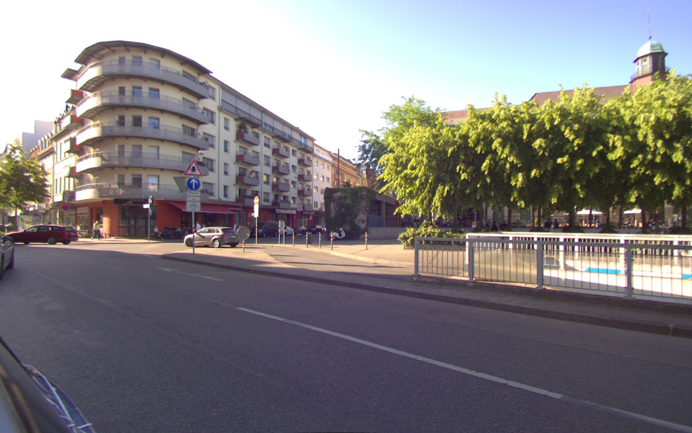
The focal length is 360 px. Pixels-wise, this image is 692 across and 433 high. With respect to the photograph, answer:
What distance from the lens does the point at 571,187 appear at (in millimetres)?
16634

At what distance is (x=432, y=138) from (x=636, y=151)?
8.45 m

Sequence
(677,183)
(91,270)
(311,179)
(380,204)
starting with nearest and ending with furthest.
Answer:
(91,270) < (677,183) < (380,204) < (311,179)

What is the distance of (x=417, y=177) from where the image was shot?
19.4 metres

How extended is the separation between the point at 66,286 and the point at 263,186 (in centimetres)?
4734

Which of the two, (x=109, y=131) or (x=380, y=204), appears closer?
(x=109, y=131)

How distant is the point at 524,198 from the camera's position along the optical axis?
17068mm

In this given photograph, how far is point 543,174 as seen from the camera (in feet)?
54.4

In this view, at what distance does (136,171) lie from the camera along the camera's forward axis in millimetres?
34819

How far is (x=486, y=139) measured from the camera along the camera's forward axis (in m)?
17.7

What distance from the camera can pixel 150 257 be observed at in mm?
16491

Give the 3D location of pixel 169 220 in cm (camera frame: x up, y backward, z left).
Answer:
(-54, -3672, 1752)

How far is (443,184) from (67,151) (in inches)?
1707

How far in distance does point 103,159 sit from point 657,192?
40171 mm

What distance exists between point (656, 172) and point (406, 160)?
10614mm

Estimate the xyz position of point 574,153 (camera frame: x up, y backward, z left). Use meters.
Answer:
(2.68, -16.19, -10.54)

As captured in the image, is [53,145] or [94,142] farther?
[53,145]

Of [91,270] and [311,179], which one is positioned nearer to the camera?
[91,270]

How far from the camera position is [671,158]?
14.2m

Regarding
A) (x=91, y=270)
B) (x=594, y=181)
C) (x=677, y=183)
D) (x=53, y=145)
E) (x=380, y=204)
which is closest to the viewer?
(x=91, y=270)

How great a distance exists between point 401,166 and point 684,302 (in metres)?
13.0

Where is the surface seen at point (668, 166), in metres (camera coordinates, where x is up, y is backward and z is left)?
(1.88, -14.32, -13.05)

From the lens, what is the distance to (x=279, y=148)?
187 feet
